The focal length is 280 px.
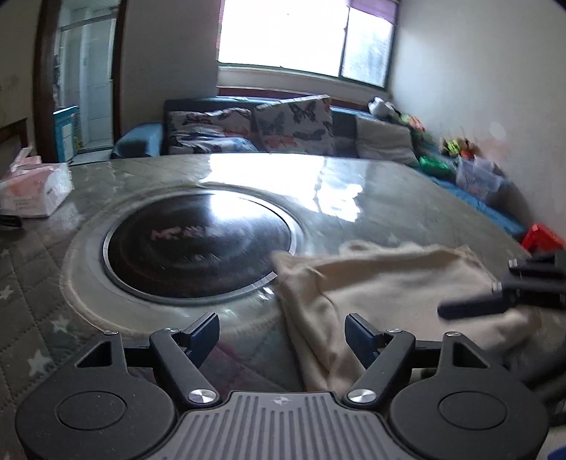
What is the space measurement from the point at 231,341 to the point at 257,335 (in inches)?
0.82

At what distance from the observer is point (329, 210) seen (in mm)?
402

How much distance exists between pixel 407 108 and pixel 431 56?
0.716 meters

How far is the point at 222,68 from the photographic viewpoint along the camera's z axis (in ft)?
7.560

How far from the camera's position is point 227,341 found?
18.7 cm

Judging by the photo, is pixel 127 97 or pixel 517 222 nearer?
pixel 517 222

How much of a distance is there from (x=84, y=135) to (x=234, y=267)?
4.401m

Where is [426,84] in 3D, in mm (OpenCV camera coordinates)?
(1501, -1564, 2313)

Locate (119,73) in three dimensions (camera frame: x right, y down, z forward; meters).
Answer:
(-1.228, -1.213, 1.553)

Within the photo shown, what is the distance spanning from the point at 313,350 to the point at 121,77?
225.3cm

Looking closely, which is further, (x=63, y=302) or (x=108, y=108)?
(x=108, y=108)

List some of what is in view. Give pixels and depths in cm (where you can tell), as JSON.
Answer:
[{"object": "clear bin", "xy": [477, 177]}, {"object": "dark disc", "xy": [199, 246], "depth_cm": 29.4}, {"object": "tissue box", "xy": [31, 191]}, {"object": "table", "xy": [354, 183], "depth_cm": 53.1}]

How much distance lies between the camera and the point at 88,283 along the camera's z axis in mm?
215

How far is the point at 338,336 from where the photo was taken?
0.593ft

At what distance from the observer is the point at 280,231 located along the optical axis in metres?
0.338

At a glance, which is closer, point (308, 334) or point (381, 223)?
point (308, 334)

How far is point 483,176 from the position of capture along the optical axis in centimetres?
163.5

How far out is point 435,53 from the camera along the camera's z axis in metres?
2.083
